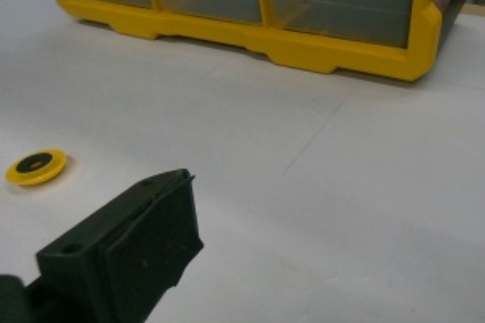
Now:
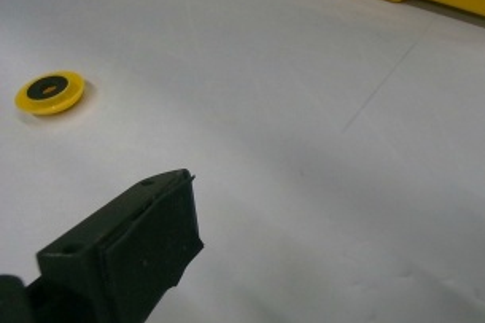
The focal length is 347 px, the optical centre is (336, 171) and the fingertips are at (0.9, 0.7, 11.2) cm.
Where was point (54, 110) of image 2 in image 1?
[39, 180]
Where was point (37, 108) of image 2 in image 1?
[24, 180]
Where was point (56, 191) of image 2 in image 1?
[39, 244]
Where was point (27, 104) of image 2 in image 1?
[16, 177]
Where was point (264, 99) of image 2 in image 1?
[219, 156]
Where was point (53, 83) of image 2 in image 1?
[39, 159]
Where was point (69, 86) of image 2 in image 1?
[53, 160]
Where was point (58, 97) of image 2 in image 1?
[42, 170]
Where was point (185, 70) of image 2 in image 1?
[153, 140]
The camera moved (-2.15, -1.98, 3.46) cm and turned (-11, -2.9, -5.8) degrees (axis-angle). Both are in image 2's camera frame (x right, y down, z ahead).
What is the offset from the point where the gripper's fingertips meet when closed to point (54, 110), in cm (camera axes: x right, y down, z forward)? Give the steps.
Match in image 1: (39, 180)
Lens distortion: small
Without the rotation = (39, 180) rotated by (11, 2.9, 5.8) degrees = (66, 85)
Shift in y = 85 − 110 = -25 px
Pixels from centre = 85 − 171 = -86 px
Depth = (focal length × move down − pixels from centre × move ahead) ÷ shift = (347 × (-1.98) − (-86) × 3.46) ÷ (-25) = (-687.06 − (-297.56)) ÷ (-25) = -389.5 ÷ (-25) = 15.6 cm
Right of the camera = (x − centre x) × depth ÷ focal length = (54 − 336) × 15.6 ÷ 347 = -12.7 cm
Down from the camera = (y − centre y) × depth ÷ focal length = (110 − 171) × 15.6 ÷ 347 = -2.7 cm
Offset = (right, down, depth) − fingertips = (-12.7, -2.7, 15.6) − (0.9, 0.7, 11.2) = (-13.6, -3.4, 4.4) cm
Between the fingers? no
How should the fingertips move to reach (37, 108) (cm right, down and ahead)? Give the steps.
Match in image 1: (24, 180)
Lens distortion: small
Without the rotation = (24, 180) rotated by (11, 2.9, 5.8) degrees = (52, 84)
Shift in y = 84 − 108 = -24 px
Pixels from centre = 84 − 171 = -87 px
Depth = (focal length × move down − pixels from centre × move ahead) ÷ shift = (347 × (-1.98) − (-87) × 3.46) ÷ (-24) = (-687.06 − (-301.02)) ÷ (-24) = -386.04 ÷ (-24) = 16.1 cm
Right of the camera = (x − centre x) × depth ÷ focal length = (37 − 336) × 16.1 ÷ 347 = -13.9 cm
Down from the camera = (y − centre y) × depth ÷ focal length = (108 − 171) × 16.1 ÷ 347 = -2.9 cm
Offset = (right, down, depth) − fingertips = (-13.9, -2.9, 16.1) − (0.9, 0.7, 11.2) = (-14.8, -3.6, 4.9) cm
Between the fingers? no
